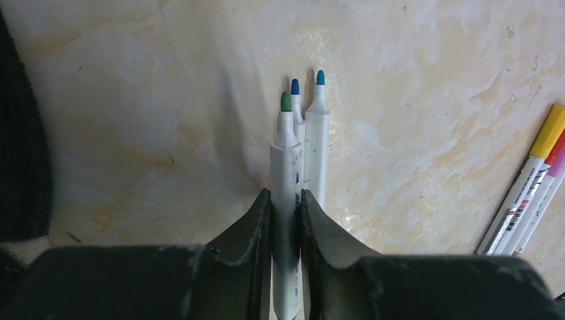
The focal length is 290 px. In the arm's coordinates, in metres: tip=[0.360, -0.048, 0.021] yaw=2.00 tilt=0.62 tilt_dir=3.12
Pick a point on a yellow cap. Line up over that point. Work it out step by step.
Yellow cap: at (540, 153)
Where the gripper would land: (281, 189)
Error right in the picture ~ 0.206 m
Error up in the picture ~ 0.001 m
Picture right, in the arm's axes = (cos(yaw), sin(yaw)) = (cos(2.00), sin(2.00)) = (-0.416, 0.909)
Picture up, in the arm's axes = (-sin(yaw), cos(yaw)) = (-0.909, -0.416)
Move = error right * picture right + error up * picture up = 0.206 * (-0.416, 0.909) + 0.001 * (-0.909, -0.416) = (-0.087, 0.187) m
Goal = tip + move = (0.360, -0.048) + (-0.087, 0.187) = (0.273, 0.139) m
Length of the move = sqrt((-0.087)**2 + 0.187**2) = 0.206 m
Lined up before moving (within 0.02 m)? 0.206 >= 0.02, so no
